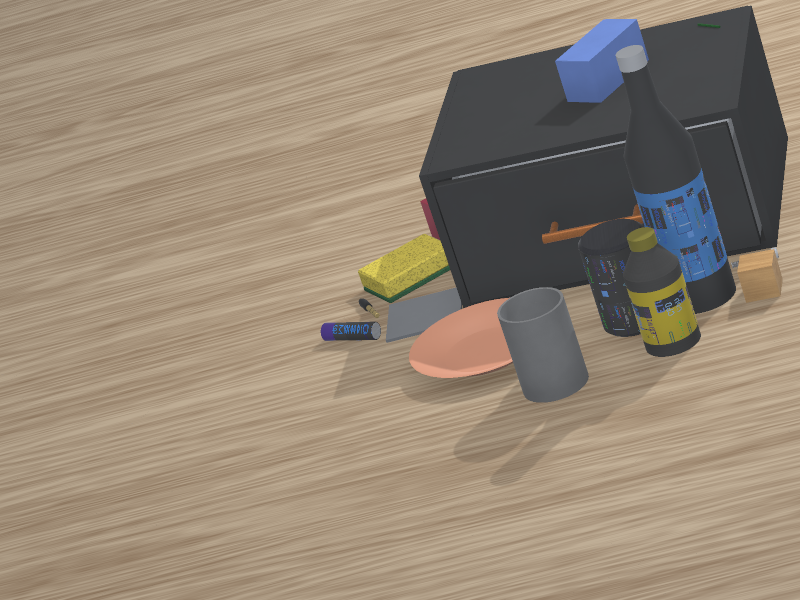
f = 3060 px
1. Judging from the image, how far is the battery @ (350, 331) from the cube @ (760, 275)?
roughly 0.50 m
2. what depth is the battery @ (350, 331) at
roughly 3.50 m
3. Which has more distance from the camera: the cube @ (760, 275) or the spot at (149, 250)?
the spot at (149, 250)
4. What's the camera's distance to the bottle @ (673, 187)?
roughly 3.25 m
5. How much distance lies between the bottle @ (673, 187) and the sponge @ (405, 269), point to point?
roughly 0.44 m
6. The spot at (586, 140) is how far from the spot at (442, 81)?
roughly 0.78 m
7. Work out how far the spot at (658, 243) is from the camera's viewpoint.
roughly 3.29 m
